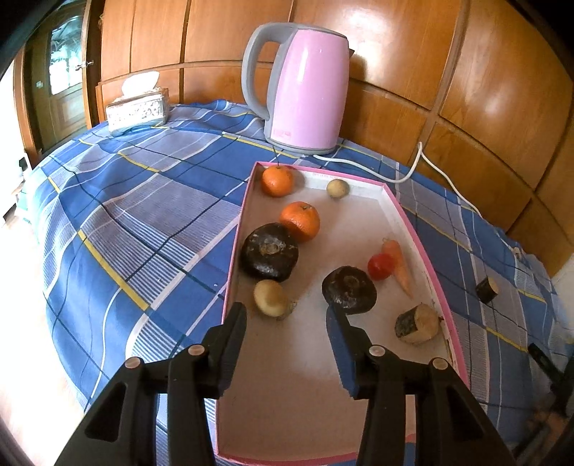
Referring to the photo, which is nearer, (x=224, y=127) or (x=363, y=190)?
(x=363, y=190)

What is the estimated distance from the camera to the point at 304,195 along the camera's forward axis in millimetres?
279

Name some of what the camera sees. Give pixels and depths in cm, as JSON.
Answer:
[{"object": "red tomato", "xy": [380, 266], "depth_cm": 19.1}, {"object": "tissue box", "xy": [138, 109], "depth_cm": 38.4}, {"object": "pink-rimmed shallow box", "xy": [371, 221], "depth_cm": 26.7}, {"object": "pink electric kettle", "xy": [305, 90], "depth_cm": 28.7}, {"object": "carrot", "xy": [400, 265], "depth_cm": 20.5}]

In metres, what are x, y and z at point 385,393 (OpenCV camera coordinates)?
(0.030, 0.043, 0.051)

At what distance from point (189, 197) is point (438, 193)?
495 mm

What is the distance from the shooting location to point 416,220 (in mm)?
302

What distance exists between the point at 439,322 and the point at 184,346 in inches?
8.67

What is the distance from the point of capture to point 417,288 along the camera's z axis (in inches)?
7.84

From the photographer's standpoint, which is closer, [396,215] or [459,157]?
[396,215]

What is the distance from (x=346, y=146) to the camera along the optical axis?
1.422 feet

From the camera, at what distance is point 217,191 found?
0.269m

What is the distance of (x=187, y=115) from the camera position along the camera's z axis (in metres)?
0.497

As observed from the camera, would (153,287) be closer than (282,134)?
Yes

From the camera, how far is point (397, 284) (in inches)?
8.06

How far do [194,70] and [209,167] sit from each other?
1.767ft

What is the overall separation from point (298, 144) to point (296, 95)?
0.090 metres

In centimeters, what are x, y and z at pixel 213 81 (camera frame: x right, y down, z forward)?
(-22.4, -53.1, 51.7)

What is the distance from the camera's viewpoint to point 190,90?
55.7cm
